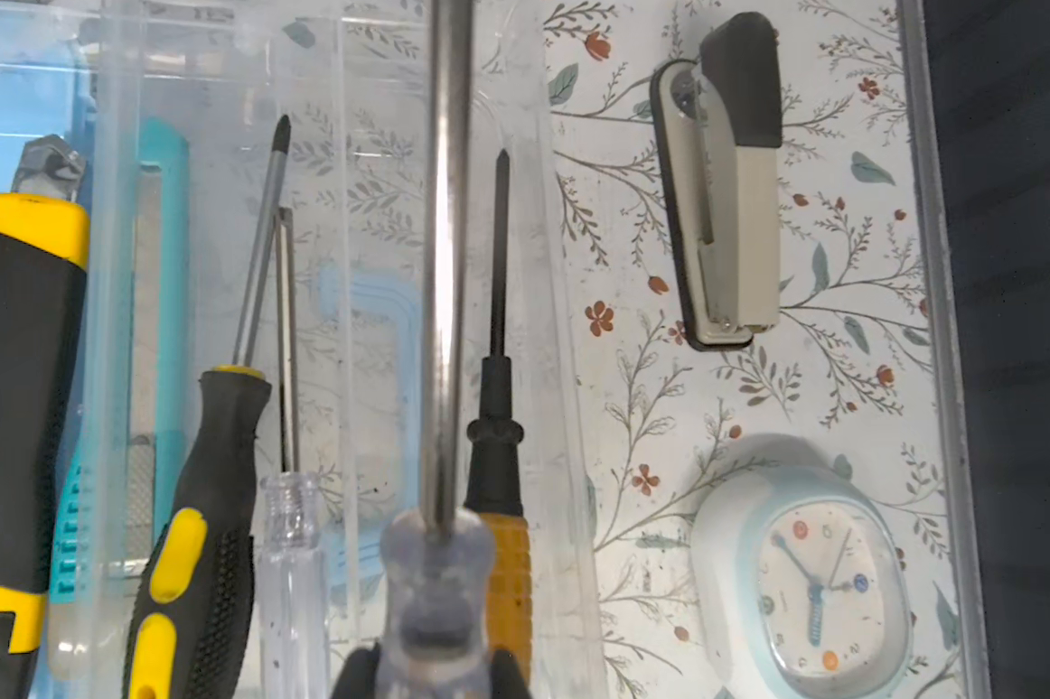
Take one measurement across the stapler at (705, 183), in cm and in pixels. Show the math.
True span ≈ 5.6 cm
Opposite edges: (662, 187), (776, 177)
Apparent span = sqrt((776 - 662)^2 + (187 - 177)^2) = 114 px
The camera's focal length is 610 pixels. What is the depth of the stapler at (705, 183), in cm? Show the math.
Depth = focal length * true span / apparent span = 610 * 5.6 / 114 = 30.0 cm
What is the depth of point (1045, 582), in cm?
34.9
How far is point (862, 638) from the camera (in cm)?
28.0
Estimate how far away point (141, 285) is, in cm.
19.3
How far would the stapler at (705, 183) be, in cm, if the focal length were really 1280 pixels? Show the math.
Depth = focal length * true span / apparent span = 1280 * 5.6 / 114 = 62.9 cm
